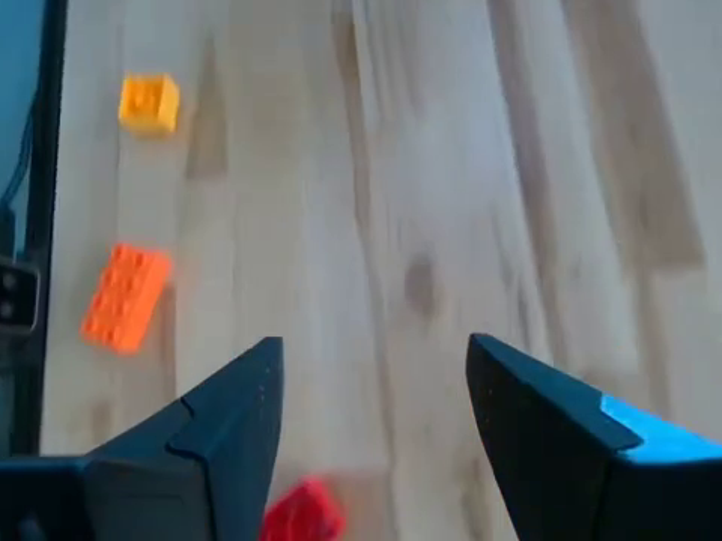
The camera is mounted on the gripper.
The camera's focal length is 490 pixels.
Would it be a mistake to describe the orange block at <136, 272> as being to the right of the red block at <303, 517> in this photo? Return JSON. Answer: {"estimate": "yes"}
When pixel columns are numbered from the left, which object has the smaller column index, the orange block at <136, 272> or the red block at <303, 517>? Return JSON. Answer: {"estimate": "the orange block"}
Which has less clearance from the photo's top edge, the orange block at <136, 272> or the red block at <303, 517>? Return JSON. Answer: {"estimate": "the orange block"}
